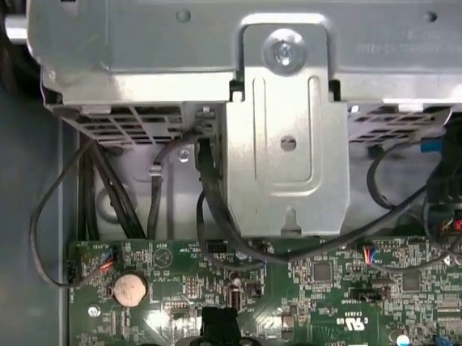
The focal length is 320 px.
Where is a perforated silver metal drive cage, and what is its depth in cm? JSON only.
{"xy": [292, 80], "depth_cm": 12.6}
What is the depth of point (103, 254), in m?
0.204
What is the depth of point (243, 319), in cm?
20.4
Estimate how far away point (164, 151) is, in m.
0.210
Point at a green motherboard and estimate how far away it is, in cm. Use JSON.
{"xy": [328, 301], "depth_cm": 20.5}
